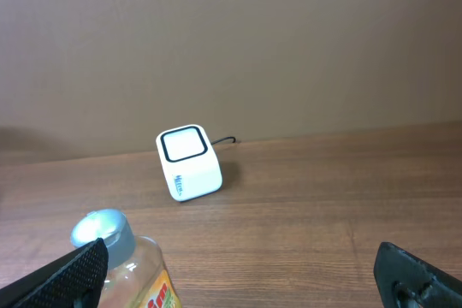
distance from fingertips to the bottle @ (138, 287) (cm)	10.8
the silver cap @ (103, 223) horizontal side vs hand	left
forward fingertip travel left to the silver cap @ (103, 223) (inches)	2.2
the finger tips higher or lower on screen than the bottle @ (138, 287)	higher
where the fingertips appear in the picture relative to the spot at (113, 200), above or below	below
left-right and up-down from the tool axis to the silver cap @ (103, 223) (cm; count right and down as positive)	[-8.0, 3.3]
